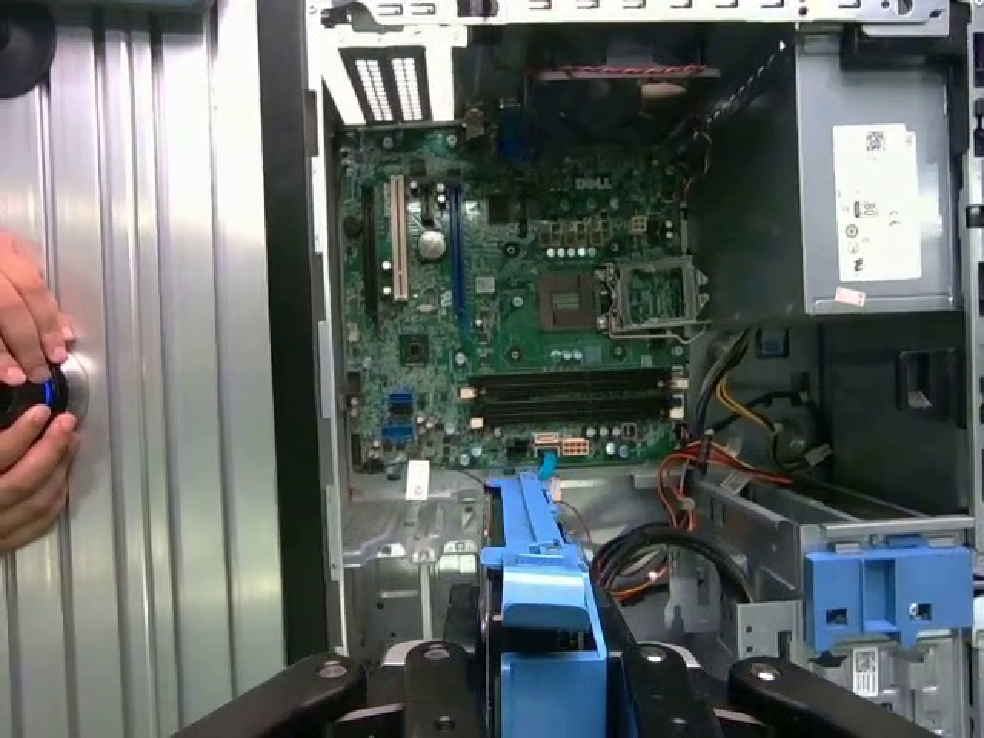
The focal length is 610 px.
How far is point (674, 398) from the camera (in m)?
0.42
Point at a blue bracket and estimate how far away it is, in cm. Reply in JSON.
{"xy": [907, 588], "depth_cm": 29.2}
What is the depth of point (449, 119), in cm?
41.3
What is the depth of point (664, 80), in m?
0.30
